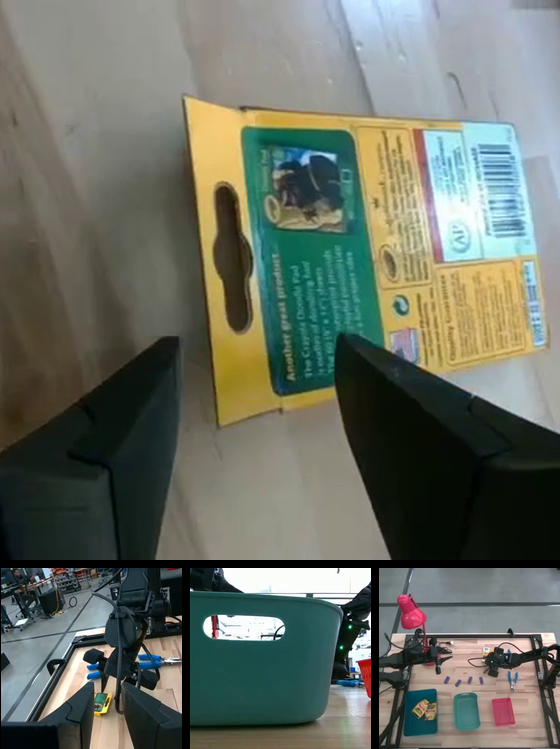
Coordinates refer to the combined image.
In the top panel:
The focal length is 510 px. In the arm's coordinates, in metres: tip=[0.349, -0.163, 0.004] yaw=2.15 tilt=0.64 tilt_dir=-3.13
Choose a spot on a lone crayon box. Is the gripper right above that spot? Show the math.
Lone crayon box: pixel (366, 257)
Going straight down, the gripper lands at: (266, 362)
Gap right in the image ≈ 0.029 m
Gap up in the image ≈ 0.026 m
Image right, in the arm's axes = (cos(yaw), sin(yaw)) = (cos(2.15), sin(2.15)) = (-0.547, 0.837)
Image up, in the arm's axes = (-sin(yaw), cos(yaw)) = (-0.837, -0.547)
Move = gap right · image right + gap up · image up = 0.029 · (-0.547, 0.837) + 0.026 · (-0.837, -0.547) = (-0.038, 0.010) m
Target = tip + move = (0.349, -0.163) + (-0.038, 0.010) = (0.311, -0.153) m
Length of the move = √((-0.038)² + 0.010²) = 0.039 m
Lined up (within 0.02 m)? 0.039 ≥ 0.02, so no
